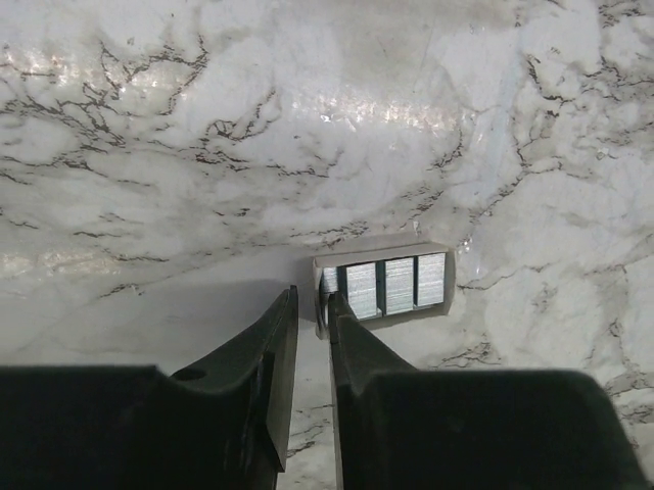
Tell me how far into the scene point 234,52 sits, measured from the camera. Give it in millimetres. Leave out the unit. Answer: 130
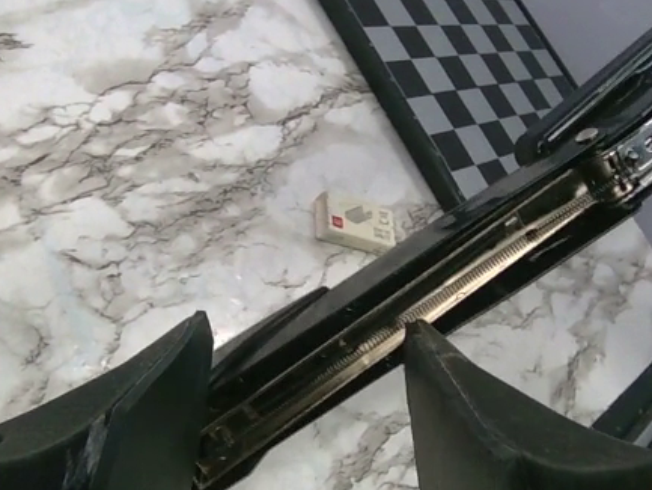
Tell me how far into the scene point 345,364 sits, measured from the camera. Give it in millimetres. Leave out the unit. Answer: 145
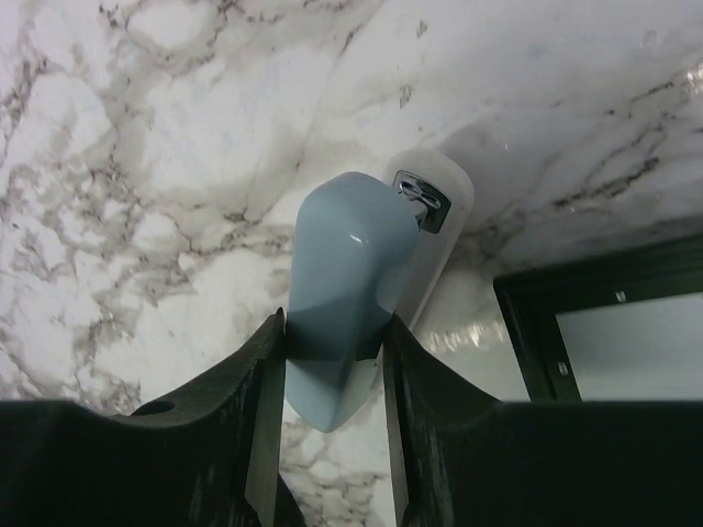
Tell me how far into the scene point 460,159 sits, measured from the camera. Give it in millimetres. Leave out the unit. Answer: 150
